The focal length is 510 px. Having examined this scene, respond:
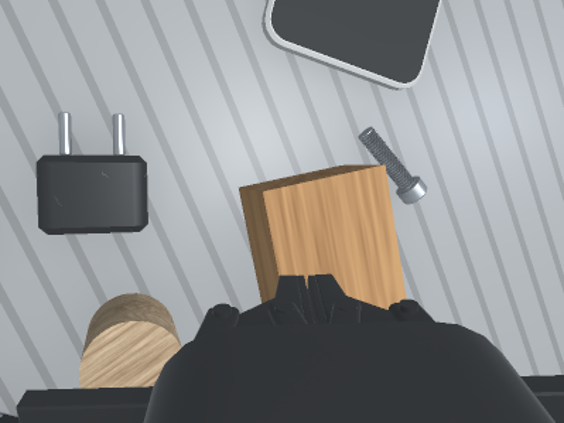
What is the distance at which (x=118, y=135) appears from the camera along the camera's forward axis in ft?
0.619

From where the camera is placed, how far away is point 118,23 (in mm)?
194

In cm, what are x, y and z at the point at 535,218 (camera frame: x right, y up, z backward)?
(12.7, -0.4, -26.0)

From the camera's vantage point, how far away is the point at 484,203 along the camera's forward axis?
0.251 m

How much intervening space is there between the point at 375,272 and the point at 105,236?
10.6cm

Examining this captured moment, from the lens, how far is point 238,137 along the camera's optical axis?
8.35 inches

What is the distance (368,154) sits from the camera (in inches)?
9.06

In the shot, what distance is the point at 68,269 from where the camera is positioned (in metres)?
0.196

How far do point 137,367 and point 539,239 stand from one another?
20.4 cm

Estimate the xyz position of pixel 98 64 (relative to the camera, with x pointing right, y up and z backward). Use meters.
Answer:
(-0.070, 0.056, -0.194)

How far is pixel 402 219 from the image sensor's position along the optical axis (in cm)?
23.8

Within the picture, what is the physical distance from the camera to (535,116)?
255 mm
